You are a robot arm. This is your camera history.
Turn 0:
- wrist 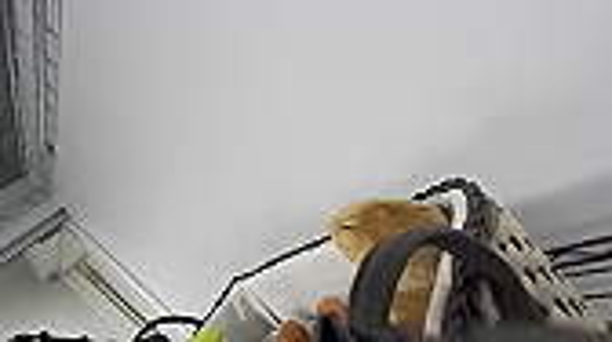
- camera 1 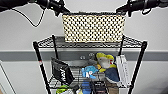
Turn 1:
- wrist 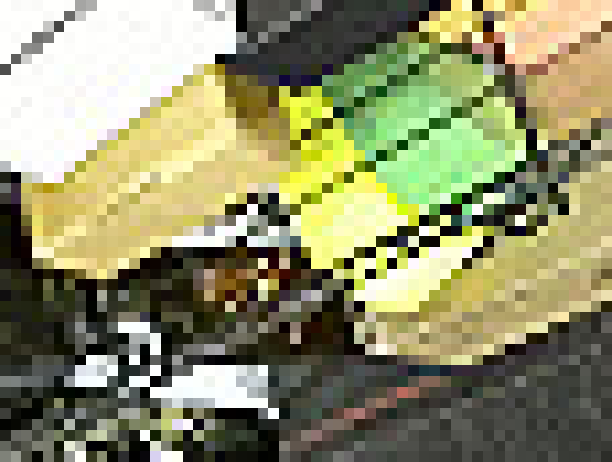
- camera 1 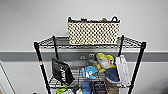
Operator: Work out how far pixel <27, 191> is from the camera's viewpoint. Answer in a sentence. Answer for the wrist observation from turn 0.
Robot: Its depth is about 1167 millimetres.
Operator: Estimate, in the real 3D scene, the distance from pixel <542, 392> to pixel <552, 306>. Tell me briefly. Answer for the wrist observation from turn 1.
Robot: Roughly 304 millimetres.
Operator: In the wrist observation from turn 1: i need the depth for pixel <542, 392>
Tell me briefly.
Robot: Roughly 958 millimetres from the viewpoint.
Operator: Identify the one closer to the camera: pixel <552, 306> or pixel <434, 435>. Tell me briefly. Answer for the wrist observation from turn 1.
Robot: Pixel <552, 306>, it seems.
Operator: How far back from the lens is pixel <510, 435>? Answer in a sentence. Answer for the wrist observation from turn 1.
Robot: I'd estimate 972 millimetres.
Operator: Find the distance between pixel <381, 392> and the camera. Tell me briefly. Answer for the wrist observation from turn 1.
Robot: About 1074 millimetres from the camera.
